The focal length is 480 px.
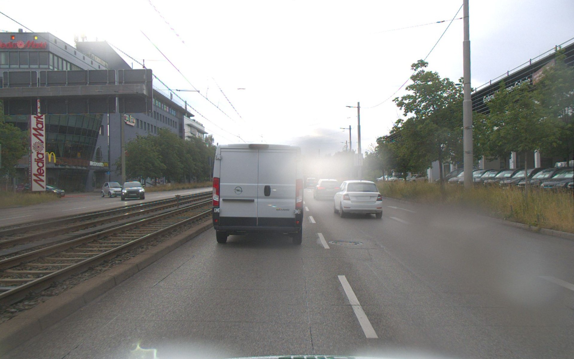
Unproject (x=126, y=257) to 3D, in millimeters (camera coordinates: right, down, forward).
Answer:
(-3177, 1478, 9294)

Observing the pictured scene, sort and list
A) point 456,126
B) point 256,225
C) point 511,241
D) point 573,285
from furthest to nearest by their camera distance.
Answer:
point 456,126 → point 511,241 → point 256,225 → point 573,285

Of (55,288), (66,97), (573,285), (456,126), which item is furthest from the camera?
(66,97)

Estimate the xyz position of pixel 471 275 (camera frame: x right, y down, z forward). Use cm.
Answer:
(297, 156, 799)

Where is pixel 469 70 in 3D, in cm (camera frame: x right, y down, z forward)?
(926, -528, 2519)

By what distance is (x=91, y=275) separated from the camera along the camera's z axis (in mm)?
7498

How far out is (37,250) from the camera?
34.4 feet

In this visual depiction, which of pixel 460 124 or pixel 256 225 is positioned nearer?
pixel 256 225

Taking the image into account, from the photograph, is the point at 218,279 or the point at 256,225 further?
the point at 256,225

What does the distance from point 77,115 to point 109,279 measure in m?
28.3

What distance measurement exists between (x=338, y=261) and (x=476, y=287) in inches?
111

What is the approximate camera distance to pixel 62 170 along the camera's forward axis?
7119cm

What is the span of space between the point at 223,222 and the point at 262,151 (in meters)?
1.59

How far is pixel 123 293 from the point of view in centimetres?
639

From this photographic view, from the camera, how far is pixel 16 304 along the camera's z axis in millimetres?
5914

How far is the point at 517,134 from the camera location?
18353mm

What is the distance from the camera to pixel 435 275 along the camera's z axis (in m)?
7.92

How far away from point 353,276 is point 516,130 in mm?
13547

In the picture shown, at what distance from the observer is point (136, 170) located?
70970 mm

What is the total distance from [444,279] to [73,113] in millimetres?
30073

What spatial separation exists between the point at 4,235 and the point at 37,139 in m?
34.8

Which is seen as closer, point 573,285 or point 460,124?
point 573,285

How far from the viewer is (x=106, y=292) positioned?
6.22 m
